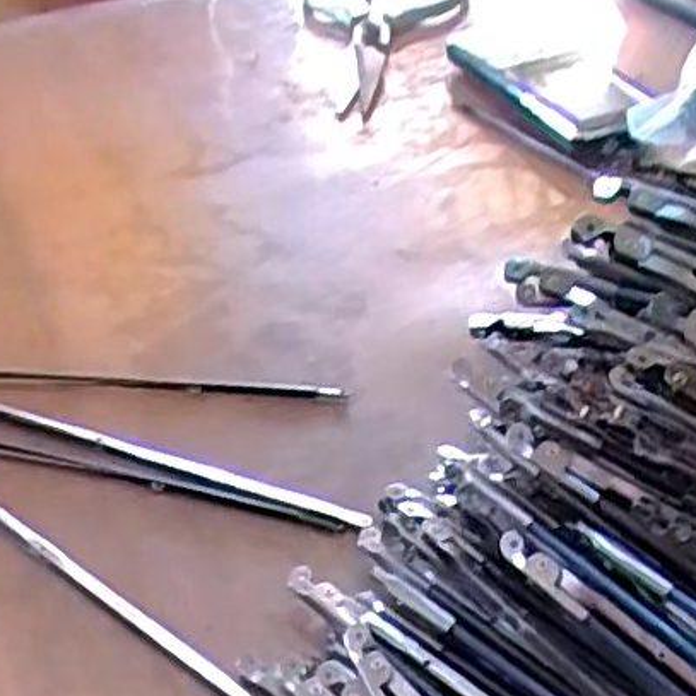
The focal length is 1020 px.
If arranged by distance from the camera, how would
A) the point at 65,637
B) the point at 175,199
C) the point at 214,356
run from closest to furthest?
the point at 65,637
the point at 214,356
the point at 175,199

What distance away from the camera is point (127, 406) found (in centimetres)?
34.2

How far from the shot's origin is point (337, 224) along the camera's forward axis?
1.413 feet

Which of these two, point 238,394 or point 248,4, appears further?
point 248,4

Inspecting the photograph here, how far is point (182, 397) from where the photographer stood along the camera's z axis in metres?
0.343

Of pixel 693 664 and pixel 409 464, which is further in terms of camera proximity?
pixel 409 464

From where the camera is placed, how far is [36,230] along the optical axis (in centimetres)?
43.0

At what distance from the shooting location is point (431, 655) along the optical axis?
0.244m

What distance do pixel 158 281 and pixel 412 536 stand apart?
0.171 meters

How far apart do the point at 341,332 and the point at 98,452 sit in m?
0.098

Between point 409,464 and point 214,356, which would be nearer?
point 409,464

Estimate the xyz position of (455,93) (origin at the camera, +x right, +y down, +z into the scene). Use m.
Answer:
(0.053, -0.126, 0.513)

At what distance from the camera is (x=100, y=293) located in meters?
0.384

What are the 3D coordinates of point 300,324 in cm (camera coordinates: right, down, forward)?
(-1.8, -0.9, 37.3)

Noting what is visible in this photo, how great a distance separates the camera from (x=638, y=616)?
227 millimetres

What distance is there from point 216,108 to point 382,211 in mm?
139

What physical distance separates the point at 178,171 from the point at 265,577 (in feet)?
0.764

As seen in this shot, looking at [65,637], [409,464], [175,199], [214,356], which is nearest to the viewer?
[65,637]

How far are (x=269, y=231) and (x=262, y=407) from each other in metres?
0.109

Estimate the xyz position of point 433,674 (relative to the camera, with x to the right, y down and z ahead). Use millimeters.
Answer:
(21, 79, 242)

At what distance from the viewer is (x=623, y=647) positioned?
0.227 metres

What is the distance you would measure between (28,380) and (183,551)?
96 mm

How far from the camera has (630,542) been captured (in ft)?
0.765
